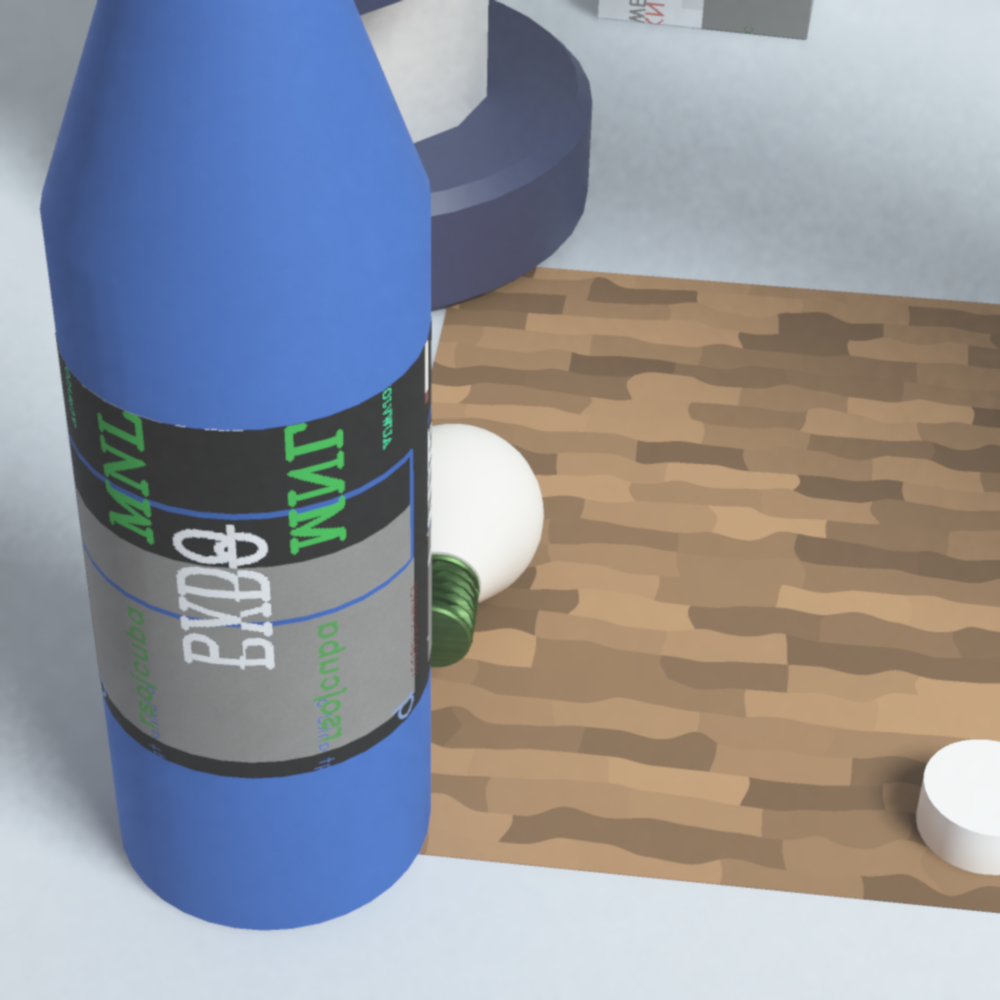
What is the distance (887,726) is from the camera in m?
0.448

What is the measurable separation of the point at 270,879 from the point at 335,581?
2.72 inches

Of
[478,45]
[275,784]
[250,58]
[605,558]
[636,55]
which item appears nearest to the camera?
[250,58]

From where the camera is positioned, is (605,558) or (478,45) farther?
(478,45)

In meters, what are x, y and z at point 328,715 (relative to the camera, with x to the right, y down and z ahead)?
(-0.029, 0.037, 0.373)

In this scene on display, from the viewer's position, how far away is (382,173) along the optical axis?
32.4 cm

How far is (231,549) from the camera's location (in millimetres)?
346

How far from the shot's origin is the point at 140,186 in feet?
1.028

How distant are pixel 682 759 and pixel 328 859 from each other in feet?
0.267

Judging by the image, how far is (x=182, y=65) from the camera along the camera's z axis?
0.306 m

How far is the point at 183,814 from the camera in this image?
0.388 meters

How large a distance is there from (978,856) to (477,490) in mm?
122

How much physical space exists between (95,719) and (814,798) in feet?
0.475

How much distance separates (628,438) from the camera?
521 mm

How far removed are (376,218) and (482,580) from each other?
139 millimetres

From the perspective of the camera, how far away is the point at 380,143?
323mm

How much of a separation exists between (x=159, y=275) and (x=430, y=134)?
25.3cm

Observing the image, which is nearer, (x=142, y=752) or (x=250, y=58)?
(x=250, y=58)

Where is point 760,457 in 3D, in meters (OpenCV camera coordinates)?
(0.061, -0.010, 0.517)

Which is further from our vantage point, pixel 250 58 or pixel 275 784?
pixel 275 784

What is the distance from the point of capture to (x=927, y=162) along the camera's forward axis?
62.5 cm

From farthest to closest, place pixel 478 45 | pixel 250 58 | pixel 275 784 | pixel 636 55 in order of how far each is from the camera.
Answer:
pixel 636 55 > pixel 478 45 > pixel 275 784 > pixel 250 58

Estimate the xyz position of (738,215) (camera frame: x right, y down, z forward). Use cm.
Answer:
(6.5, -7.8, 60.1)
